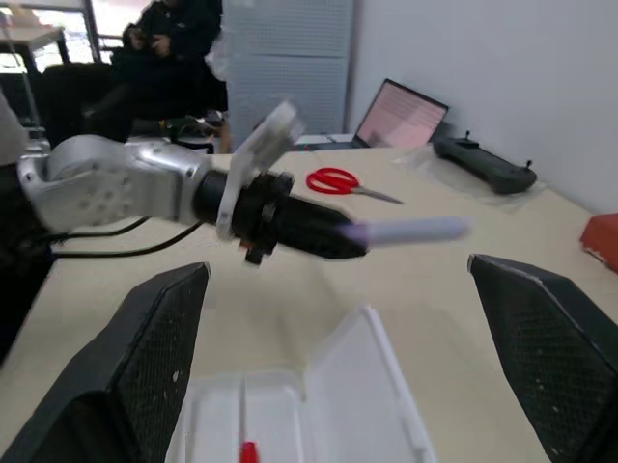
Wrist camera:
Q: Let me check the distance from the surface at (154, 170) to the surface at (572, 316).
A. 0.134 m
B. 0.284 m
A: B
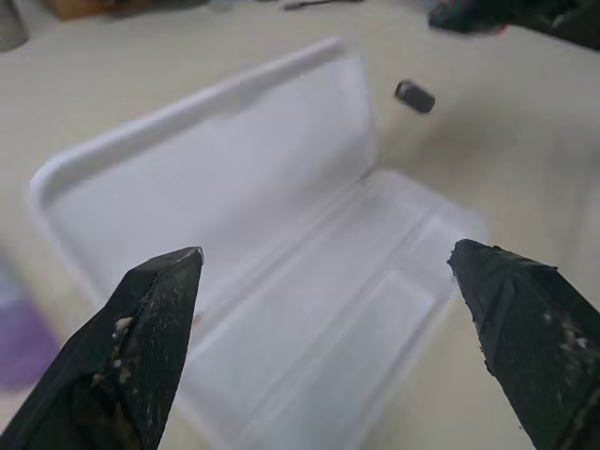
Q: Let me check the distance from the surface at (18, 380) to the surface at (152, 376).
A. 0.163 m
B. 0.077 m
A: A
